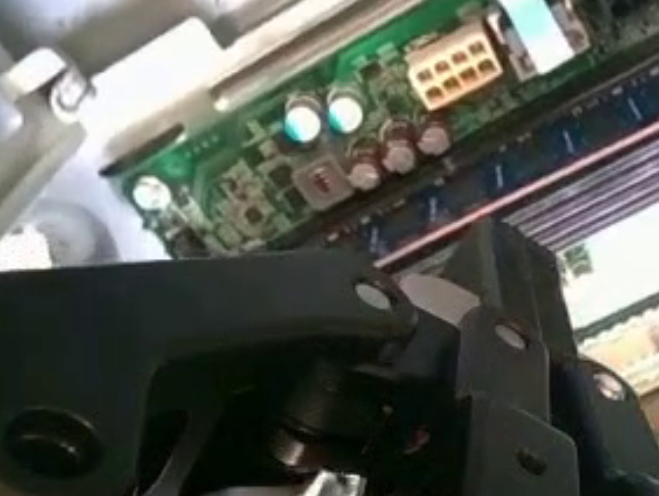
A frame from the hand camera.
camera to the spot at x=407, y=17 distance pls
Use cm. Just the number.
20.5
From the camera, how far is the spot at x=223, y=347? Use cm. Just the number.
9.2
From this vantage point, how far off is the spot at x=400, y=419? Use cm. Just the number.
10.9
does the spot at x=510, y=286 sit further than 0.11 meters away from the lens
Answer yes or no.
yes
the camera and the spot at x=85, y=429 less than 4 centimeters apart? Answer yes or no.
no
